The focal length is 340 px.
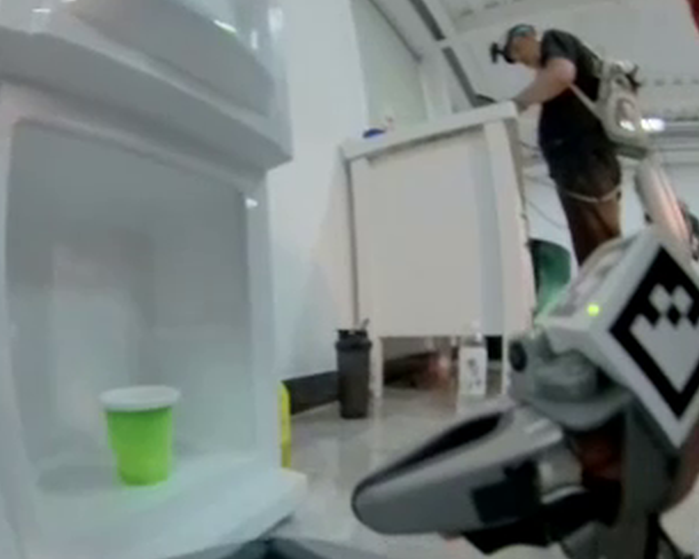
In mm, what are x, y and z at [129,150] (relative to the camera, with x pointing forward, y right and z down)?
(238, -162, -111)

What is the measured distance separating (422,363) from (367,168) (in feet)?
2.374

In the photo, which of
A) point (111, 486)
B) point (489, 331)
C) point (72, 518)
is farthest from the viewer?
point (489, 331)

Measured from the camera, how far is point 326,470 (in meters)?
0.430

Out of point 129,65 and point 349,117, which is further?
point 349,117

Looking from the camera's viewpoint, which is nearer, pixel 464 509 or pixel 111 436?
pixel 464 509

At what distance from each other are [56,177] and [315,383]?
2.193ft

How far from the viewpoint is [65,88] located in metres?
0.177

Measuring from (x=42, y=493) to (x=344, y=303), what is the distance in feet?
2.928

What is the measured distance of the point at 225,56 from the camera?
25.6 centimetres

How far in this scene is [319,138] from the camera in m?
1.091

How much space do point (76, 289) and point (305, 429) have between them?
18.73 inches

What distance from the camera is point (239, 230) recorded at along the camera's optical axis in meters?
0.341

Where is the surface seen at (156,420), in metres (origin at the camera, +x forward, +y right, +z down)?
(0.234, -0.155, 0.111)

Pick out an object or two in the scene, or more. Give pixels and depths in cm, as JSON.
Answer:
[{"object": "cup", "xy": [143, 436], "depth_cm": 22.2}]

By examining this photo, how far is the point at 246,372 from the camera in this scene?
1.058 ft

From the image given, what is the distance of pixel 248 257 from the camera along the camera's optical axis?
1.098ft

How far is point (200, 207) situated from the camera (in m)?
0.347
